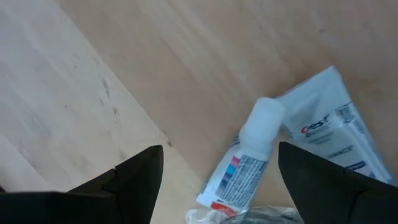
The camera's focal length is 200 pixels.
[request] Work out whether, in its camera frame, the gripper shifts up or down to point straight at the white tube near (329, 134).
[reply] Up
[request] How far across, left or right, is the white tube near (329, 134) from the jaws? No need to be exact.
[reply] Right by 0.05 m
